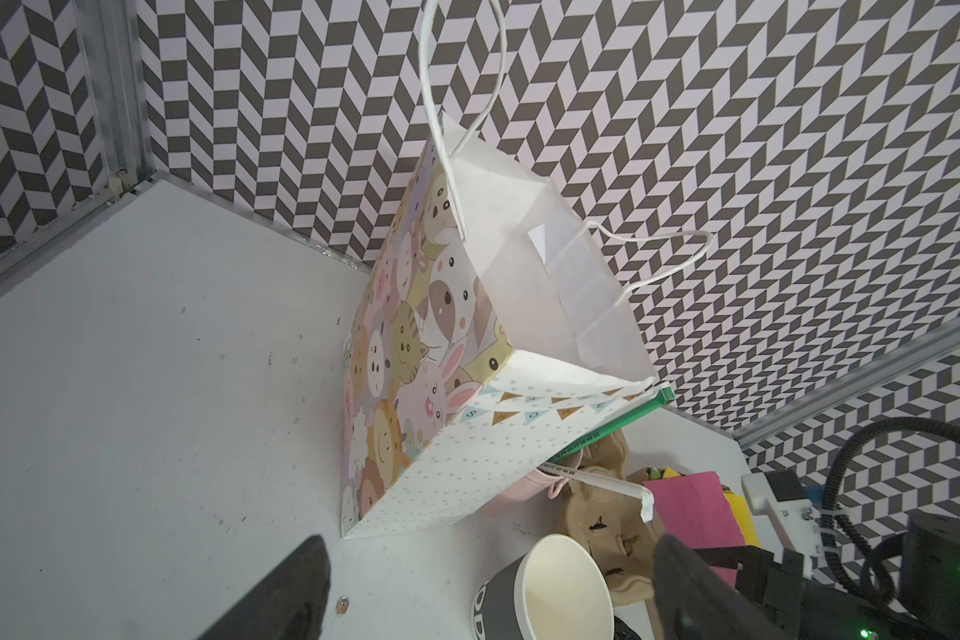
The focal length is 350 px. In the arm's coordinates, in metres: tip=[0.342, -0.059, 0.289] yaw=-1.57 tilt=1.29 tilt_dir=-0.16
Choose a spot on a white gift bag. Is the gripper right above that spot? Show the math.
White gift bag: at (496, 354)
Where the gripper would land: below the image
Gap right in the image ≈ 0.012 m
Gap up in the image ≈ 0.078 m
Image right, in the arm's axes = (cos(yaw), sin(yaw)) = (cos(-1.57), sin(-1.57)) = (0.001, -1.000)
Image up, in the arm's axes = (-sin(yaw), cos(yaw)) = (1.000, 0.001)
Move = gap right · image right + gap up · image up = 0.012 · (0.001, -1.000) + 0.078 · (1.000, 0.001) = (0.078, -0.012) m
Goal = tip + move = (0.342, -0.059) + (0.078, -0.012) = (0.420, -0.071) m
Length of the move = √(0.078² + (-0.012)²) = 0.079 m
Lined up (within 0.02 m)? 0.079 ≥ 0.02, so no
